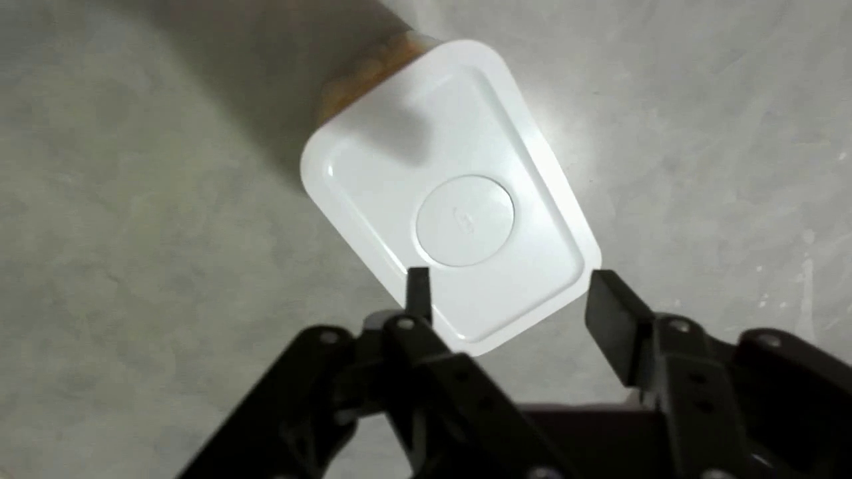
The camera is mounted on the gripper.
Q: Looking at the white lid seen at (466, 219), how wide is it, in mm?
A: The true width of the white lid seen at (466, 219) is 106 millimeters.
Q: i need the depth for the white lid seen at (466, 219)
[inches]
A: From where the picture was taken, the white lid seen at (466, 219) is about 10 inches away.
